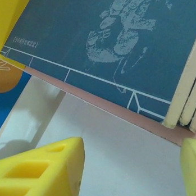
**The gripper should point straight at the books at (137, 18). How far must it move in each in-plane direction? Use cm. Count right and down as positive.**
+0.2, -4.7

**What is the forward (approach-axis) distance from the jaw tips to the books at (137, 18)? Use cm.**
3.3

